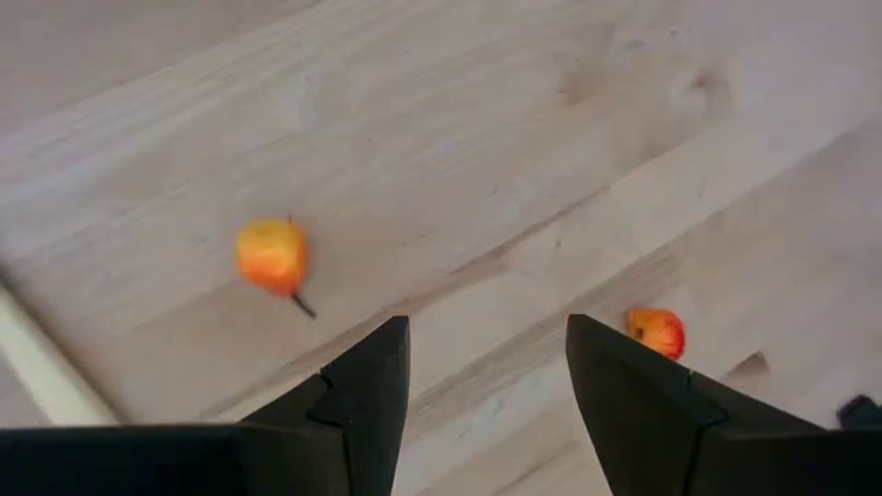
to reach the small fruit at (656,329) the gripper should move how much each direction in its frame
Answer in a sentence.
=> Move the gripper 10.1 cm right, 6.3 cm down and 10.9 cm forward.
